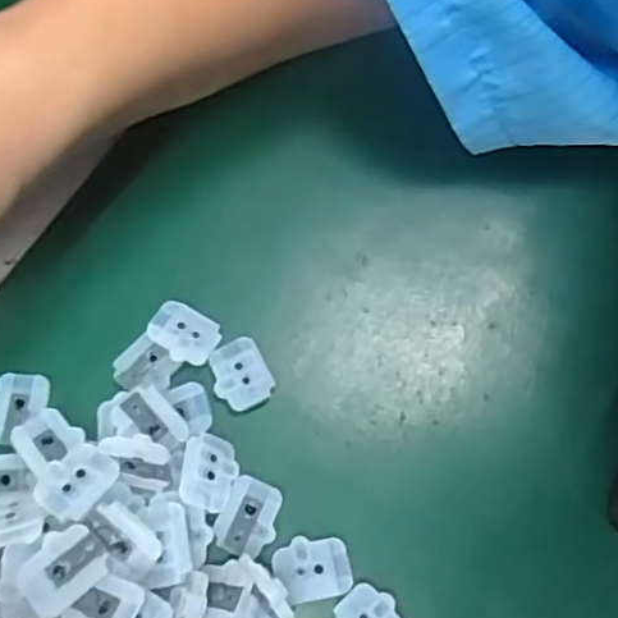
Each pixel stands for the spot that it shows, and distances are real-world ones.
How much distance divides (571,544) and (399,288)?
0.092 meters

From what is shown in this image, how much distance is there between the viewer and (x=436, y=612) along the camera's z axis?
0.684ft

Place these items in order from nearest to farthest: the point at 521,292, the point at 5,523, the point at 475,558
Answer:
the point at 5,523 < the point at 475,558 < the point at 521,292

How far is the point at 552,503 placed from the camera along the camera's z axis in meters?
0.219

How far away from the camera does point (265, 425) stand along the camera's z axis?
22.2 cm

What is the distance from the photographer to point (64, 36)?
0.570 feet

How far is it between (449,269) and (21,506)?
15.0cm

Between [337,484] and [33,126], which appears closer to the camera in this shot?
[33,126]

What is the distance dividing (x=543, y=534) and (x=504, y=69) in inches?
5.44

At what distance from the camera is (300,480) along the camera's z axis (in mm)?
219

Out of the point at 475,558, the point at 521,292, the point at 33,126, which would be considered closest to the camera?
the point at 33,126

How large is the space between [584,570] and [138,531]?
12.8 centimetres

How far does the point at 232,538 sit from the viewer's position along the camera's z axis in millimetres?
207

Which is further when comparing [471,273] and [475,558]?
[471,273]

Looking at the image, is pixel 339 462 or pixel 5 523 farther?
pixel 339 462

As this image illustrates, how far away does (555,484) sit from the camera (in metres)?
0.221

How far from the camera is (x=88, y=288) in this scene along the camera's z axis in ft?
0.773

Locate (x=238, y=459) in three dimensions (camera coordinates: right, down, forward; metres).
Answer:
(-0.021, 0.045, 0.216)

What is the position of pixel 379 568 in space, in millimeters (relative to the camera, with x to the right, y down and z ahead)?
(20, 76, 212)

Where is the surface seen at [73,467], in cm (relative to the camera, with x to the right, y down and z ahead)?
(-6.5, 4.4, 19.9)

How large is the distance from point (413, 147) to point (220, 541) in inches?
5.78

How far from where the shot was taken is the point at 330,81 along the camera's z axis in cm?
24.9

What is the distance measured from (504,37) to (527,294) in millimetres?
81
